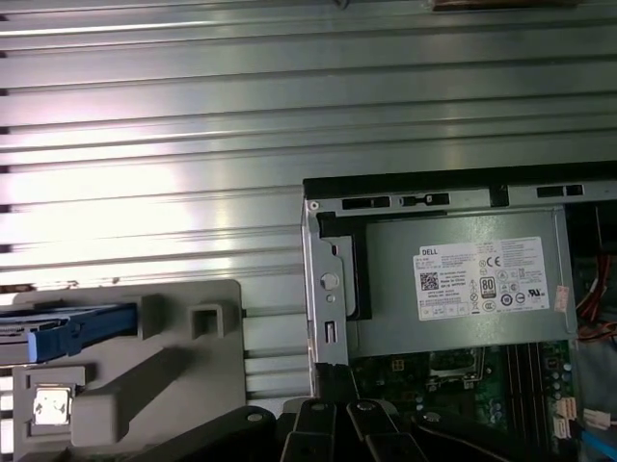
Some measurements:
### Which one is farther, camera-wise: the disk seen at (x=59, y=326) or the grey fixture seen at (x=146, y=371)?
grey fixture

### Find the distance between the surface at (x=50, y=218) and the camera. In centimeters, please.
37.5

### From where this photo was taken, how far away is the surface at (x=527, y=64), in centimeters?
39.8

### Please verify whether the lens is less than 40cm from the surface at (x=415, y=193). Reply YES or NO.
YES.

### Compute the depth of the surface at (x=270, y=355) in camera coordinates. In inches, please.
14.6

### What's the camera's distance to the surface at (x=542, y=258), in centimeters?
22.2

